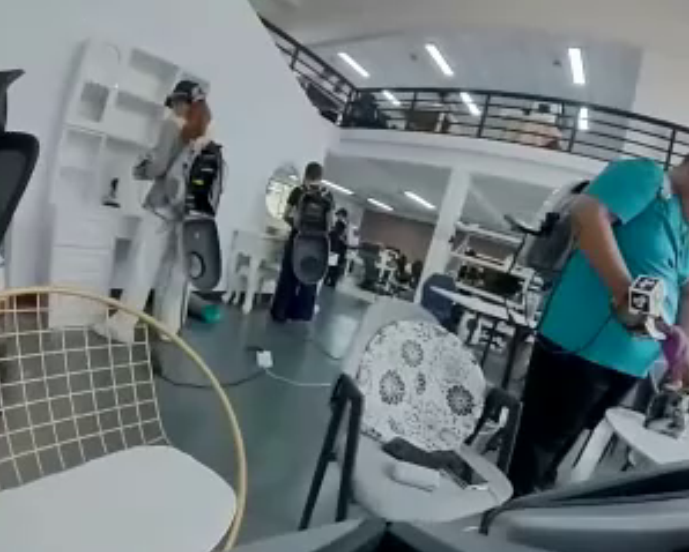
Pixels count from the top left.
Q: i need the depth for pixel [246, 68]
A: The camera is 288.1 centimetres from pixel [246, 68].
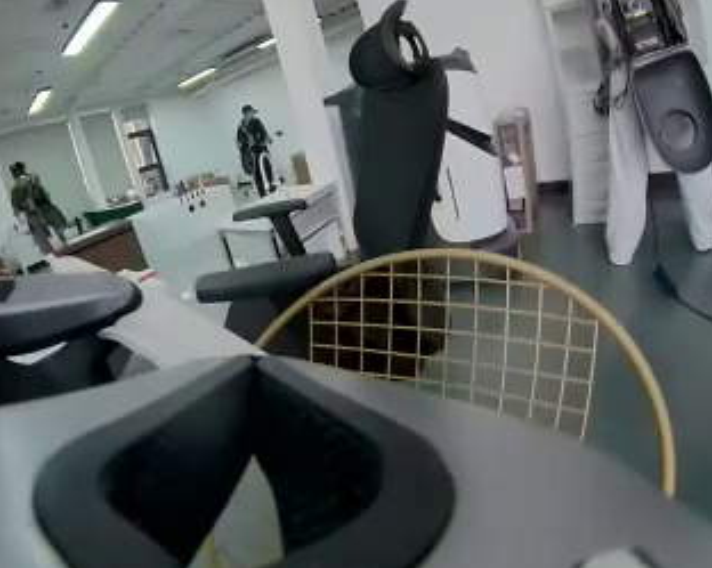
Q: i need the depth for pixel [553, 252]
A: The camera is 174.3 centimetres from pixel [553, 252].
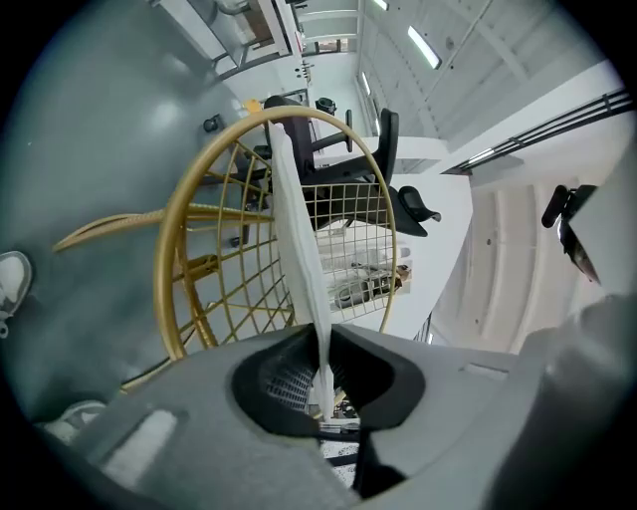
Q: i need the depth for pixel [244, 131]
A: The camera is 11.2 centimetres from pixel [244, 131].
